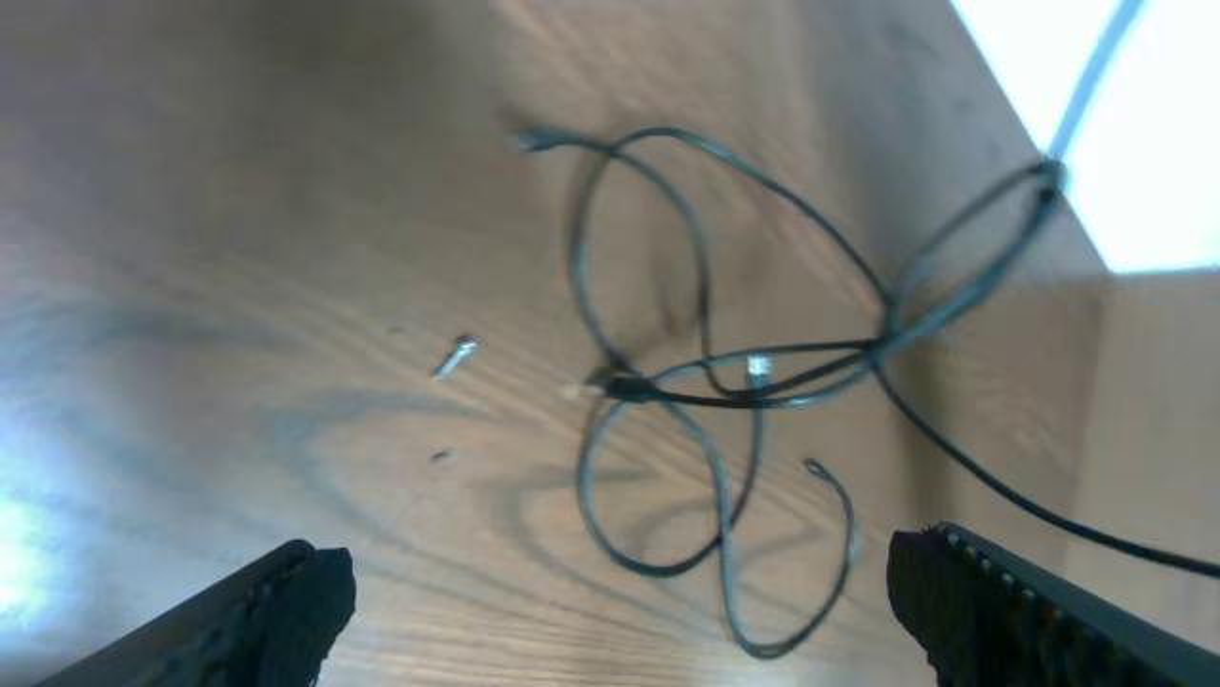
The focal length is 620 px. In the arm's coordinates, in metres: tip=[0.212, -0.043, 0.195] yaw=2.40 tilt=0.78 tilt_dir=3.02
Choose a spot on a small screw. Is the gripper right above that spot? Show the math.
Small screw: at (464, 346)
Spot straight below the gripper: (296, 409)
Offset right in the picture ≈ 0.075 m
Offset up in the picture ≈ 0.025 m
Picture right, in the arm's axes = (cos(yaw), sin(yaw)) = (cos(2.40), sin(2.40)) = (-0.737, 0.675)
Picture up, in the arm's axes = (-sin(yaw), cos(yaw)) = (-0.675, -0.737)
Move = offset right × picture right + offset up × picture up = 0.075 × (-0.737, 0.675) + 0.025 × (-0.675, -0.737) = (-0.072, 0.032) m
New position = tip + move = (0.212, -0.043) + (-0.072, 0.032) = (0.140, -0.011) m
Distance to move = √((-0.072)² + 0.032²) = 0.079 m
Lined up (within 0.02 m)? 0.079 ≥ 0.02, so no
